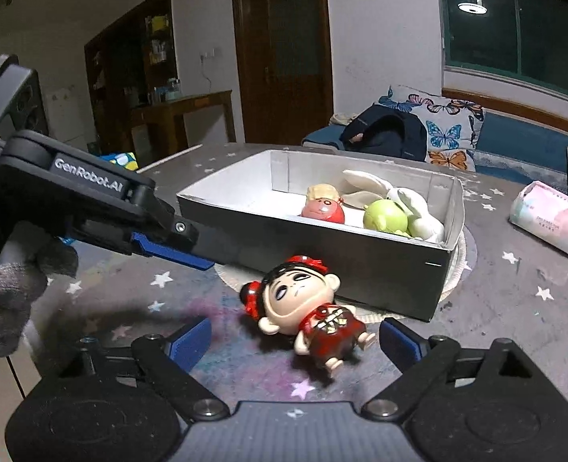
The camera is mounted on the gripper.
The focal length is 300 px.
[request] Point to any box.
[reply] column 335, row 260
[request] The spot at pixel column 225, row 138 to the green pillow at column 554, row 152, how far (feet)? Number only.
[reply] not found
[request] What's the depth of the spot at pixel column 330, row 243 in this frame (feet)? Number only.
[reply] 0.8
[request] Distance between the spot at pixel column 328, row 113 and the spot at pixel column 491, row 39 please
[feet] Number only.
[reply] 5.4
